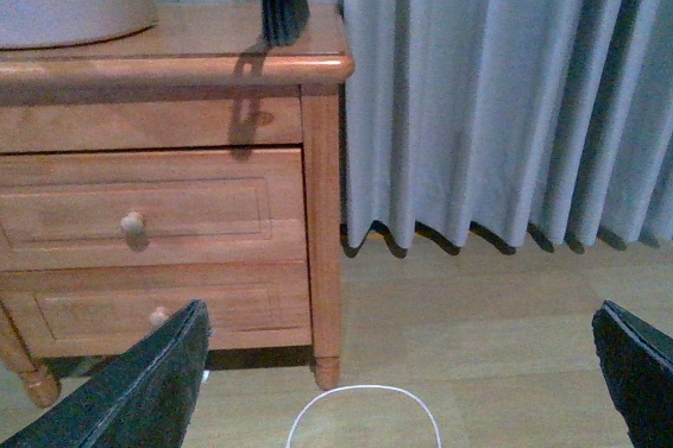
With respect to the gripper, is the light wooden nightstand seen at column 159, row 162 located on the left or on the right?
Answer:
left
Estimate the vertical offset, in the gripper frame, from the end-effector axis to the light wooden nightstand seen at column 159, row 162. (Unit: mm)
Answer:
down 128 millimeters
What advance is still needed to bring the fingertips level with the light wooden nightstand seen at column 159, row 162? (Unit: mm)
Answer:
around 368 millimeters
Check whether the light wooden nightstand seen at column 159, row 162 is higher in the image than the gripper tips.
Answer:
yes
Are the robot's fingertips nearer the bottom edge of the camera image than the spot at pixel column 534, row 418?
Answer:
no
